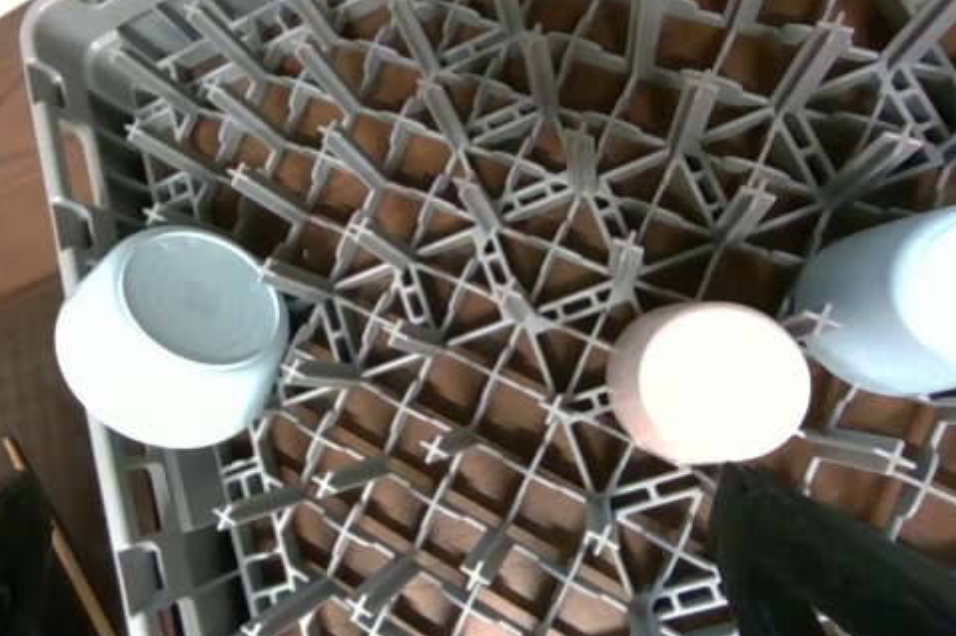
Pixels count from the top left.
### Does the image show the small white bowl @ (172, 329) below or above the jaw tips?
above

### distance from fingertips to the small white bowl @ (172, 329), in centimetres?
22.7 centimetres

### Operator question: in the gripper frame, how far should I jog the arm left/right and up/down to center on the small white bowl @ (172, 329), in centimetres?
9.9 centimetres to the left, 7.2 centimetres down

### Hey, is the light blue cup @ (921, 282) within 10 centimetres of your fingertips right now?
no

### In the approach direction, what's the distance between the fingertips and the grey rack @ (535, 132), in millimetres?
297 millimetres

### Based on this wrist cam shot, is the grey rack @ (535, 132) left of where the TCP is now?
no

